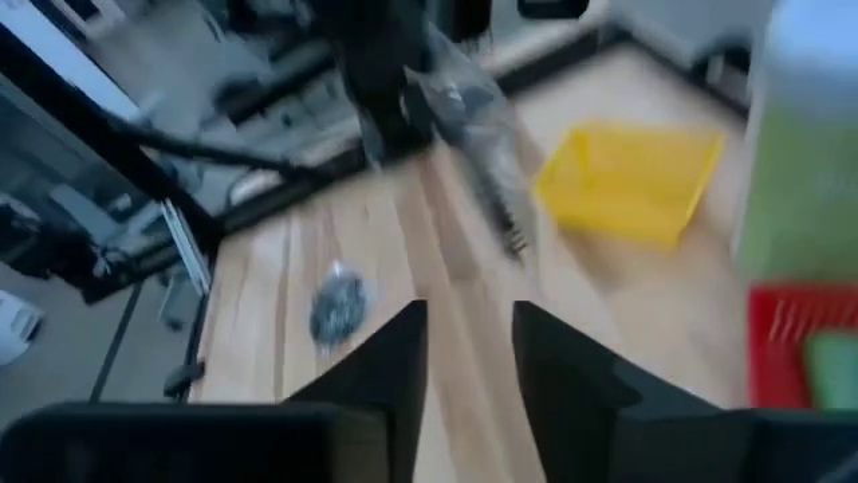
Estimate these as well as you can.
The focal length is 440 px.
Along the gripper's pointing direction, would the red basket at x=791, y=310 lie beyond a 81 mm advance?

Yes

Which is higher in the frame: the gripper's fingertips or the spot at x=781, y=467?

The gripper's fingertips are higher in the frame.

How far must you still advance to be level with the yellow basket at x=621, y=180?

It's 0.38 m.

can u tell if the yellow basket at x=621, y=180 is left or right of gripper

From what I can see, right.

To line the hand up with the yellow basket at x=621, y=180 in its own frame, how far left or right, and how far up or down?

It's 0.20 m right and 0.05 m down in the gripper's frame.

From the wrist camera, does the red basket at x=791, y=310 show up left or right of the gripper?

That's right.

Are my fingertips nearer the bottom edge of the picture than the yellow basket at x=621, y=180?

Yes.

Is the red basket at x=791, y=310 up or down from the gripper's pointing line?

For pointing at the red basket at x=791, y=310, the required vertical shift in the gripper frame is down.

